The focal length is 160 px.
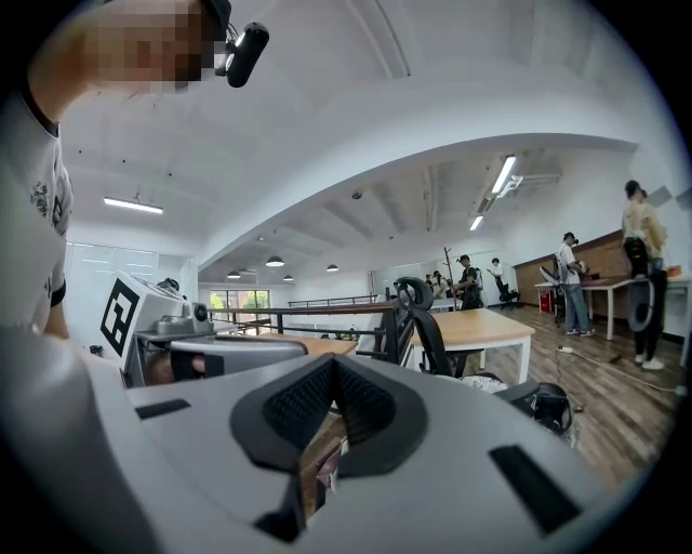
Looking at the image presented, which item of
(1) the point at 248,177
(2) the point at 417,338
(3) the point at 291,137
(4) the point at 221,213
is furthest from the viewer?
(4) the point at 221,213

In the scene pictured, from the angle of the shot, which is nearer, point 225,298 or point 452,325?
point 452,325

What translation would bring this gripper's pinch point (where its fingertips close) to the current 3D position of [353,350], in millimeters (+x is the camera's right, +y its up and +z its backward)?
(95, -440, -923)

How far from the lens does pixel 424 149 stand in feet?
3.35

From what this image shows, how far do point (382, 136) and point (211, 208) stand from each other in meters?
4.04

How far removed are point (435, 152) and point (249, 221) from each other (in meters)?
2.43

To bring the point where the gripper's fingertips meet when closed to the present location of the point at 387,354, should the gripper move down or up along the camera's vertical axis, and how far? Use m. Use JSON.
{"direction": "down", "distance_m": 0.546}

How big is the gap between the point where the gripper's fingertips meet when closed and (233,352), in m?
0.07

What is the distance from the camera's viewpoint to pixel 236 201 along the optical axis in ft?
8.42

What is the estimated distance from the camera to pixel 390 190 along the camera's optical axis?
3580 millimetres

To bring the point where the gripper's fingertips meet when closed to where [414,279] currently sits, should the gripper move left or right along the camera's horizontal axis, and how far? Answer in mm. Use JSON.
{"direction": "right", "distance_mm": 313}

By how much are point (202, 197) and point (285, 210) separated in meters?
2.91

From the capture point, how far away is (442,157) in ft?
3.48

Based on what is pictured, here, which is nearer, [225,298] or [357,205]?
[357,205]

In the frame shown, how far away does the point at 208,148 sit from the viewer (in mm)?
1805

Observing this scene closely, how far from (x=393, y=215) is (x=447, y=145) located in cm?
410.8

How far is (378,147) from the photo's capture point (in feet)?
4.05

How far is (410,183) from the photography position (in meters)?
3.28

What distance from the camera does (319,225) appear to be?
5066mm

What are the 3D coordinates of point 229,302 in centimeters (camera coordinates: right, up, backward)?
(-413.9, -99.8, -544.8)

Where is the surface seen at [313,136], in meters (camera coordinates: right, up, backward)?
(-0.343, 1.788, -1.715)

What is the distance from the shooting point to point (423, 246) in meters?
5.64

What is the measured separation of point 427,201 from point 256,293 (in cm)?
640.1

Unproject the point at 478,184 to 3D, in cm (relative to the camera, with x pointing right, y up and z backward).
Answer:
(340.0, 224.5, -298.4)

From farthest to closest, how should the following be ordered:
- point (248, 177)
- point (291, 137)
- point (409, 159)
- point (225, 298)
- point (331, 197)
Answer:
point (225, 298), point (248, 177), point (291, 137), point (331, 197), point (409, 159)

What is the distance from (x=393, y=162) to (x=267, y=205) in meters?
1.64
